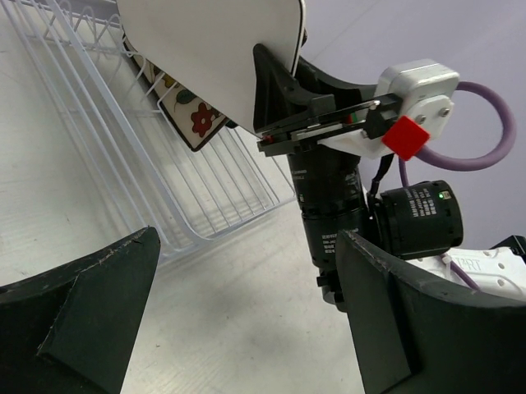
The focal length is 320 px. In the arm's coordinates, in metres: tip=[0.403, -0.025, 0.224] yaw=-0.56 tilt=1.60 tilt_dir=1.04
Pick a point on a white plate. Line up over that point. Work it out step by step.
White plate: at (201, 41)
Where the gripper would land: (82, 344)
Error right in the image: about -0.030 m (measured in the arm's xy plane; from this camera angle, the point appears right of the landing spot)
Error up in the image: about 0.251 m
Image right, in the arm's axes = (cos(yaw), sin(yaw)) = (cos(-0.56), sin(-0.56)) = (0.847, -0.531)
Image up, in the arm's axes = (-sin(yaw), cos(yaw)) = (0.531, 0.847)
Move = error right * image right + error up * image up = -0.030 * (0.847, -0.531) + 0.251 * (0.531, 0.847) = (0.108, 0.229) m
Goal = tip + move = (0.403, -0.025) + (0.108, 0.229) = (0.511, 0.204) m
Distance to move = sqrt(0.108^2 + 0.229^2) = 0.253 m
Lined up before moving (within 0.02 m)? 0.253 >= 0.02, so no
